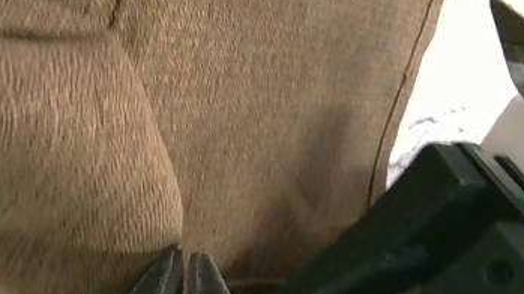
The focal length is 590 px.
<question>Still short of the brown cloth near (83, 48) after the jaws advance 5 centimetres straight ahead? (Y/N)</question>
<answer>N</answer>
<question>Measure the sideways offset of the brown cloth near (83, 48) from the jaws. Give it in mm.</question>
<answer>left by 20 millimetres</answer>
